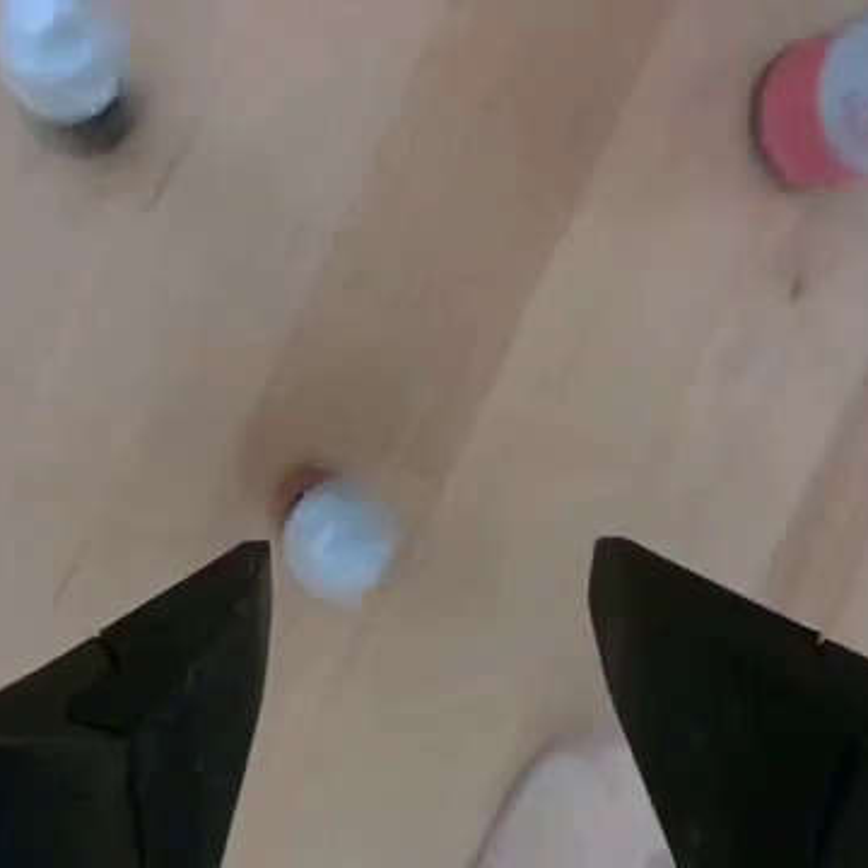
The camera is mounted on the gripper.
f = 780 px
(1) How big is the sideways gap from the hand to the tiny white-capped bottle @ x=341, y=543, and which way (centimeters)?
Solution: 1.5 cm left.
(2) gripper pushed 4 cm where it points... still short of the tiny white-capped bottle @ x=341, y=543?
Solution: No.
